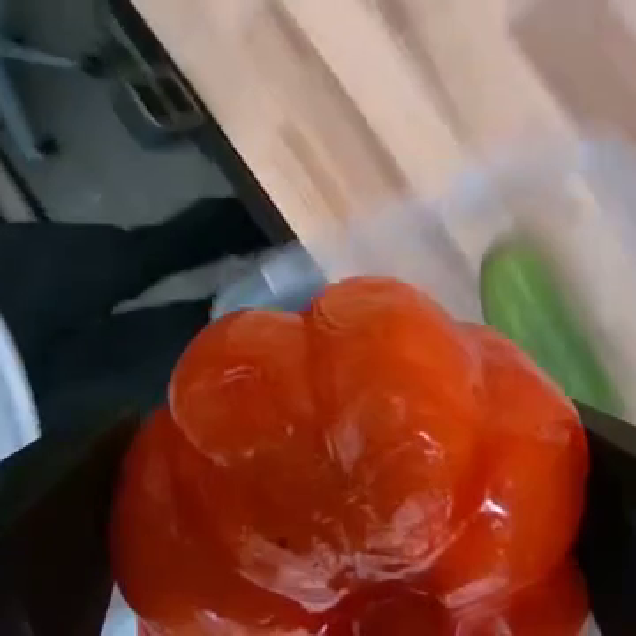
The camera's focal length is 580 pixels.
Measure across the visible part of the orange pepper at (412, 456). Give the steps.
Actual size ≈ 6.9 cm
Endpoints: (128, 456), (587, 456)
Size in the image = 587 - 128 = 459 px
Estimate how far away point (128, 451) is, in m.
0.091
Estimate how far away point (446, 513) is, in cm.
7.3
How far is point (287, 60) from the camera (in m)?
0.362
